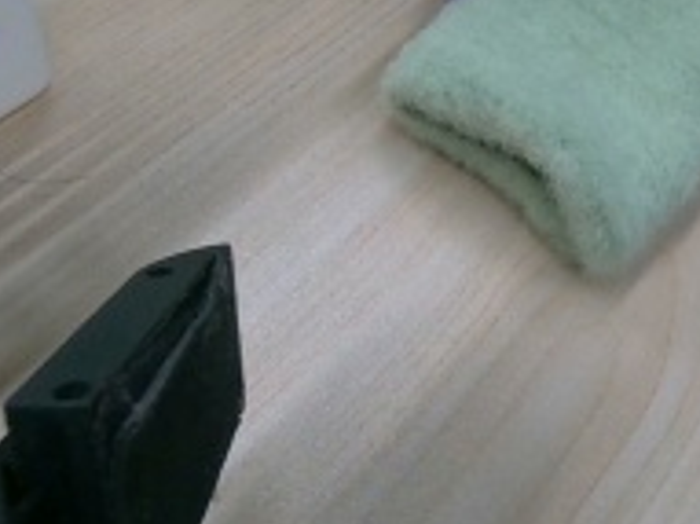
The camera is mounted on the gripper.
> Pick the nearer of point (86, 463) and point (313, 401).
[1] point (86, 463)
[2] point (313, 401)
1
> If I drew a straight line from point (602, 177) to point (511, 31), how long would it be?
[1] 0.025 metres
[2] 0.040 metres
2
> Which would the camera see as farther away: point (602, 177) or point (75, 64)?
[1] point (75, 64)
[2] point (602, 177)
1
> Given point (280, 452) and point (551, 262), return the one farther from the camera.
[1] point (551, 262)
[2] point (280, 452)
1
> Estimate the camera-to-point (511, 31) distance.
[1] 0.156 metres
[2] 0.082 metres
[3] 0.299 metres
1
